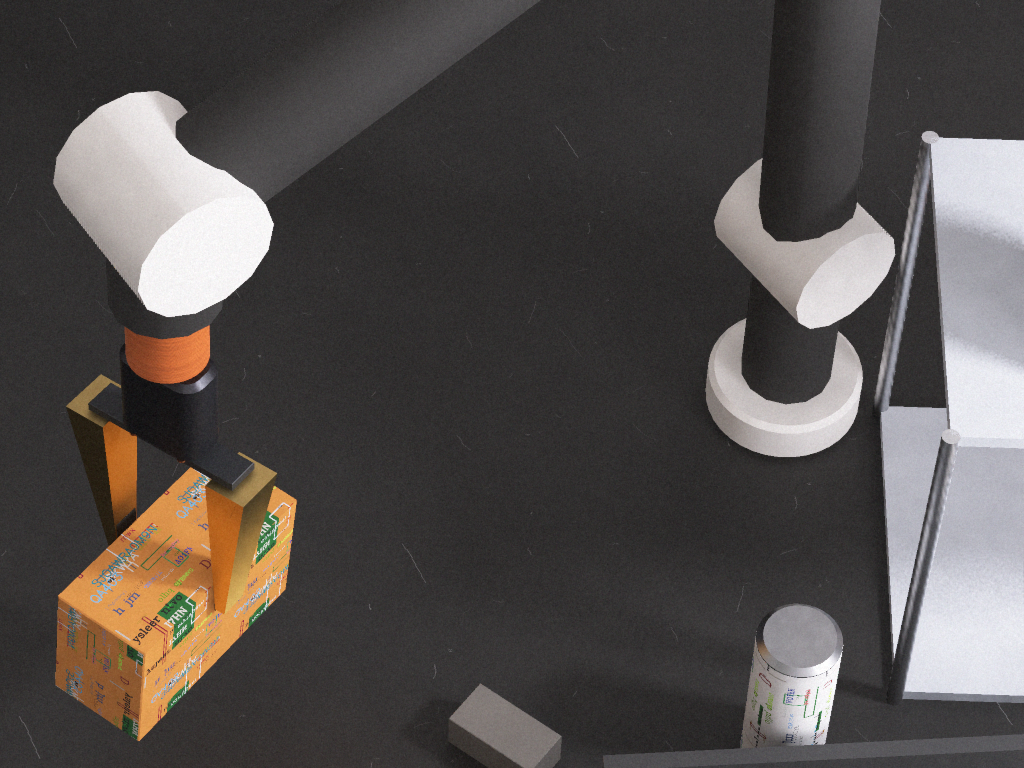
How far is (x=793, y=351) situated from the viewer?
6.674ft

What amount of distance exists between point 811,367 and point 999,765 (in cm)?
31.5

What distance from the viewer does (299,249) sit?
7.230 feet

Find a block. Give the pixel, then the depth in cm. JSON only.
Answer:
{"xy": [502, 733], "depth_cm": 192.6}

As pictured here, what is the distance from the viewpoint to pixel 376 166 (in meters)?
2.254

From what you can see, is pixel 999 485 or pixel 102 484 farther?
pixel 999 485

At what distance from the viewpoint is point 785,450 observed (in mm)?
2086

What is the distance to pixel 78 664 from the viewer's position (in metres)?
1.798

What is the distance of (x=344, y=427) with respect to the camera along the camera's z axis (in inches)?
82.94

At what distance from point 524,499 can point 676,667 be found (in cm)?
16.6

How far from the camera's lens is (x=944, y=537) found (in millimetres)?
2047

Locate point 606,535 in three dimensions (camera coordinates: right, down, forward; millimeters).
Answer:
(64, 102, 2055)

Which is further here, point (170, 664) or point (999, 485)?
point (999, 485)

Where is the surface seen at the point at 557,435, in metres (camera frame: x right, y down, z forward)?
(0.031, 0.036, 2.105)

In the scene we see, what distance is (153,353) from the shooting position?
1647 mm

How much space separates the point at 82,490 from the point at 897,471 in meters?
0.555

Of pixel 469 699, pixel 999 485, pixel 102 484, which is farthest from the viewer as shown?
pixel 999 485

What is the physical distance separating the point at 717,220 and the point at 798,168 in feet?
0.377
